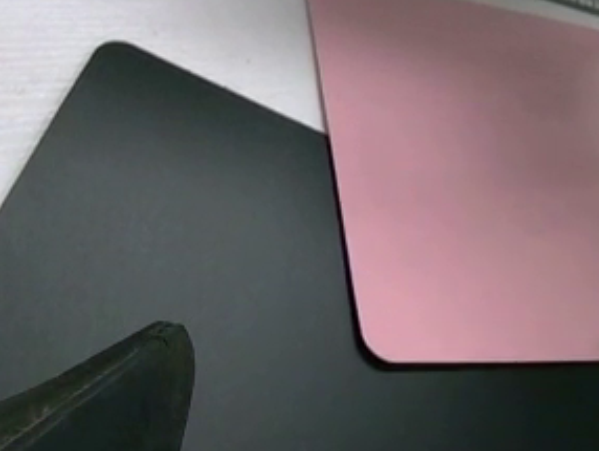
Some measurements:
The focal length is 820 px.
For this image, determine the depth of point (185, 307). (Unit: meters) approximately 0.311 meters
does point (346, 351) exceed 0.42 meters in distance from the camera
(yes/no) no
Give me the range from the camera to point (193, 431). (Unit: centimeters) approximately 28.9 centimeters
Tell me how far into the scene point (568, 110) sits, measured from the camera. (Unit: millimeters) approximately 439 millimeters
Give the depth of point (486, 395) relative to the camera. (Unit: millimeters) approximately 333 millimeters
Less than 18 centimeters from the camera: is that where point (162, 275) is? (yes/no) no
